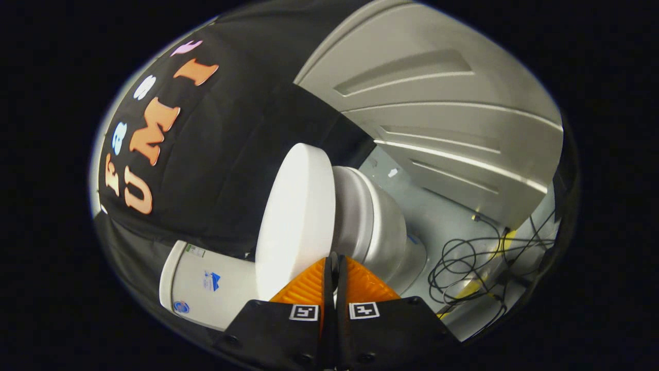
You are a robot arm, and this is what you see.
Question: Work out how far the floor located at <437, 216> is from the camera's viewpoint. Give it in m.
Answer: Roughly 0.475 m.

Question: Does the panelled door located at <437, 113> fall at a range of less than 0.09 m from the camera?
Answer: No

